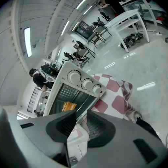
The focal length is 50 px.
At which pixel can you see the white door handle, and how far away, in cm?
[82,115], 31.3 cm

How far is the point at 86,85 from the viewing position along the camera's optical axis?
0.628 feet

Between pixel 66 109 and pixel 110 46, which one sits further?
pixel 110 46

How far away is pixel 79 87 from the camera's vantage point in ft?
0.67

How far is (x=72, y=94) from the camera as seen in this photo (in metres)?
0.49

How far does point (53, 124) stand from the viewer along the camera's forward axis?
4.4 cm

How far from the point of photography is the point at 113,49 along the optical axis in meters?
1.43

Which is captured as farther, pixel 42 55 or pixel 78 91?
pixel 42 55

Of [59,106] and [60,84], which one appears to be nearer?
[60,84]

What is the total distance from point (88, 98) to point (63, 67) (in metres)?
0.20

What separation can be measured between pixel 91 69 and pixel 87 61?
961 millimetres

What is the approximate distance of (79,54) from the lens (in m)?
2.18

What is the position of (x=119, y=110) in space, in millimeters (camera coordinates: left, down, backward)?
(-168, 119, -184)

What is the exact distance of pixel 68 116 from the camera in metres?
0.07

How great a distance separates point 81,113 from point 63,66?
1.009 feet

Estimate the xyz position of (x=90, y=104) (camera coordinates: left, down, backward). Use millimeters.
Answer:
(-43, 128, -298)

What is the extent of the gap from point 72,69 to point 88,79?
76mm

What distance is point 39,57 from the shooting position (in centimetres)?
245.2
